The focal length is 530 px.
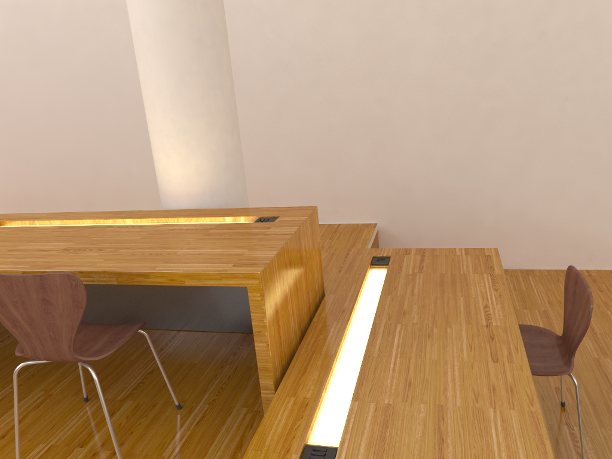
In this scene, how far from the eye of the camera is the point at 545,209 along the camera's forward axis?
3750 millimetres

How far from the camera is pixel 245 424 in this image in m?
1.86

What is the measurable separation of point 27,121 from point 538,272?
14.2ft

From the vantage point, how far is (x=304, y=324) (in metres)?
2.05

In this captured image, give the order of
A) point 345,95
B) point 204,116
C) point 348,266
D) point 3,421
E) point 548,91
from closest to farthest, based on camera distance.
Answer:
point 3,421
point 204,116
point 348,266
point 548,91
point 345,95

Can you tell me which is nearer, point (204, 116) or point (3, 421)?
point (3, 421)

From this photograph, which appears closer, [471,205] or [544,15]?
[544,15]

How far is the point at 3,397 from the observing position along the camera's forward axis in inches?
85.7

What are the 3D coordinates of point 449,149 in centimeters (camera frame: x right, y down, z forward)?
(102, -57, 379)

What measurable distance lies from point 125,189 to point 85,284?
202 centimetres

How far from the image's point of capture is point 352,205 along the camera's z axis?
13.4ft

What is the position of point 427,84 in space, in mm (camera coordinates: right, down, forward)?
(847, -1010, 3692)

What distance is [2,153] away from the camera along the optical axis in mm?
4738

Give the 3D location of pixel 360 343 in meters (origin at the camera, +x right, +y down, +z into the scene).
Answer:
(0.20, 0.41, 1.92)

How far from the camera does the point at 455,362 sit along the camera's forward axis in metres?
1.70

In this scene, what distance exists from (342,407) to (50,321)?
2.93ft

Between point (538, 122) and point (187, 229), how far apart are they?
2.63m

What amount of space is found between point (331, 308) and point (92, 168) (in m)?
3.19

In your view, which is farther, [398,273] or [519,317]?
[519,317]

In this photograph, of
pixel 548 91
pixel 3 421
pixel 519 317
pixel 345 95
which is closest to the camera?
pixel 3 421

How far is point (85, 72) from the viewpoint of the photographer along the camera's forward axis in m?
4.30

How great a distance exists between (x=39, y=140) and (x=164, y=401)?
135 inches

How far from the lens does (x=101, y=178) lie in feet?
15.0
